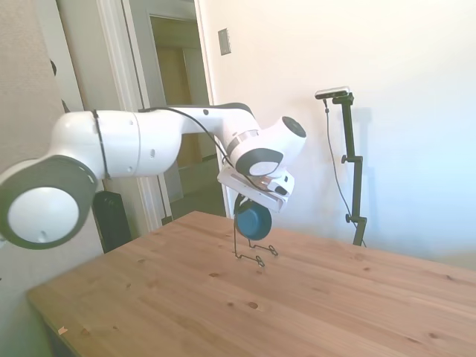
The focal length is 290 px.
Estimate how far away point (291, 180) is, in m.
0.760
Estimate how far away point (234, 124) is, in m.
0.629
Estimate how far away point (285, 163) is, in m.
0.673
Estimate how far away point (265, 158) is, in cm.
60.3
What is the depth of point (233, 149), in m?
0.614
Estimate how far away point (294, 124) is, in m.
0.643
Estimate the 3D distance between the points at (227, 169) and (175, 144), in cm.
28.2
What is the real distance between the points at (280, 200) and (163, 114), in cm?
39.0
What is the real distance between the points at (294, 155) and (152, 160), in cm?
33.4
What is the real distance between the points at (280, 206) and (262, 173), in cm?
17.2
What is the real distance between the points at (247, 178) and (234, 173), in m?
0.036
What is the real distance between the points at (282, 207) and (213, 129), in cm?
27.9
